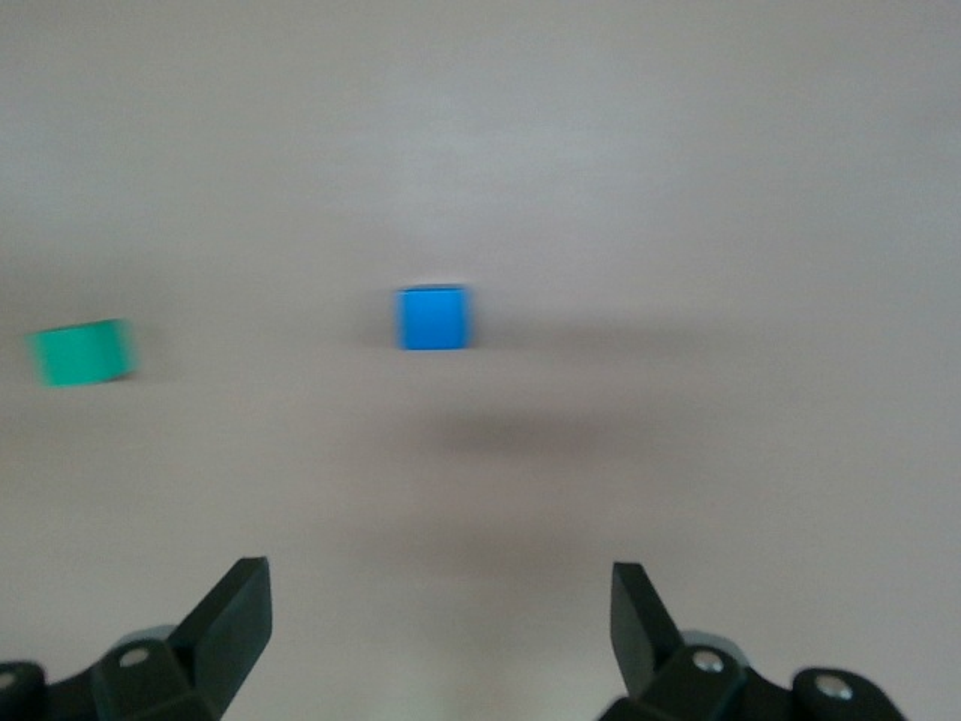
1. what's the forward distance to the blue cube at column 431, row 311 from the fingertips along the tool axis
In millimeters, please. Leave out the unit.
315
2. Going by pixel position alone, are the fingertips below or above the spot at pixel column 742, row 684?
above
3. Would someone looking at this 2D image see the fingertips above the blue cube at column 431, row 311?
no
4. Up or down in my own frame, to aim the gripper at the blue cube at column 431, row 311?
up
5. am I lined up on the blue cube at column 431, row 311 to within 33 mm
no
